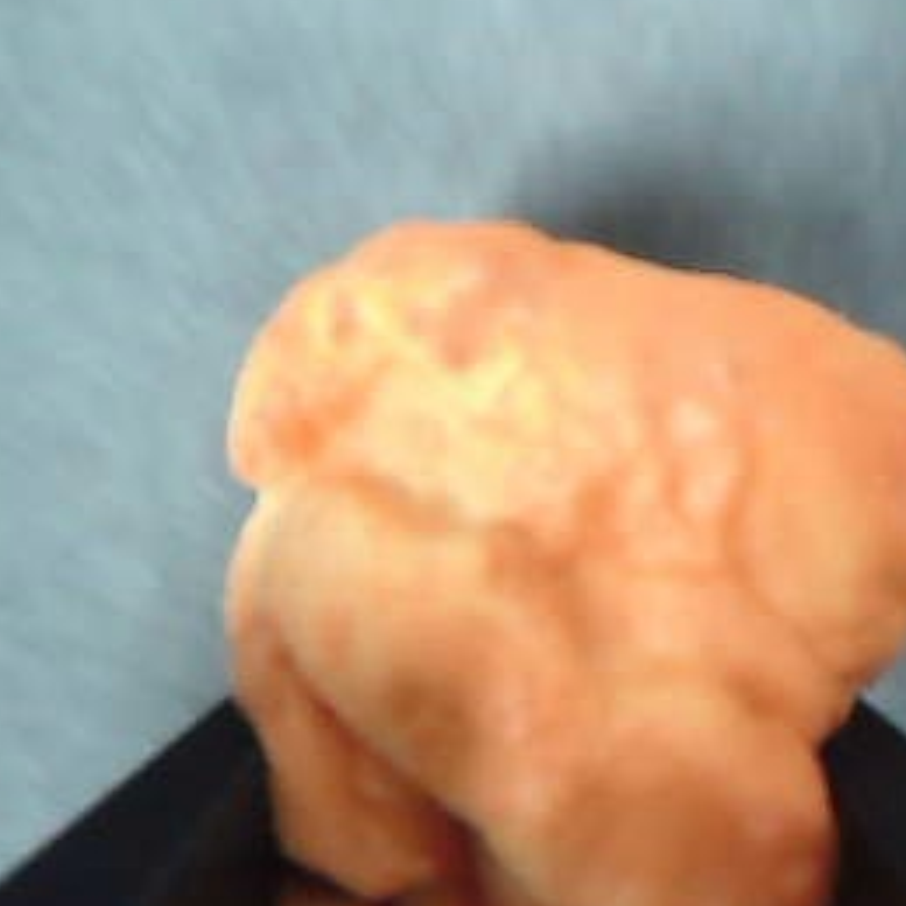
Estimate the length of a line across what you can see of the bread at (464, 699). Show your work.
Real size ~ 3.8 cm
Edges: (239, 699), (855, 699)
Size in pixels = 855 - 239 = 616 px
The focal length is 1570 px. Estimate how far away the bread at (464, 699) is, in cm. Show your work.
Depth = focal length * real size / size in pixels = 1570 * 3.8 / 616 = 9.7 cm
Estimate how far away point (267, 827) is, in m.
0.105
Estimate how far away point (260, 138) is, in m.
0.155
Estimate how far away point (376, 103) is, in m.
0.154
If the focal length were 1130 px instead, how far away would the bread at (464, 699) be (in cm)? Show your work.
Depth = focal length * real size / size in pixels = 1130 * 3.8 / 616 = 7.0 cm
